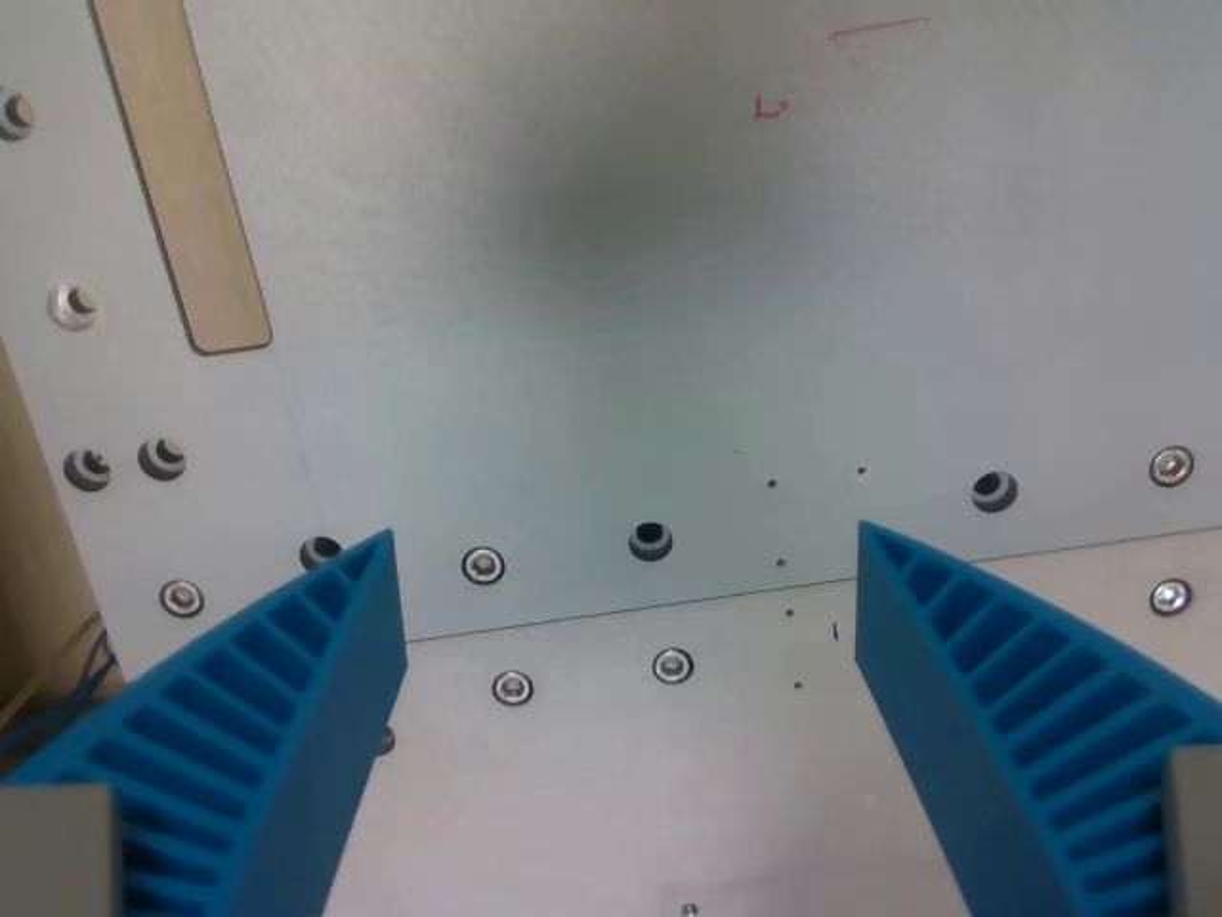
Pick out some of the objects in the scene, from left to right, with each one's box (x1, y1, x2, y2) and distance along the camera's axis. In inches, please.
1. wooden strip: [0, 340, 97, 720]; 55.3 in
2. wooden strip: [94, 0, 271, 355]; 15.8 in

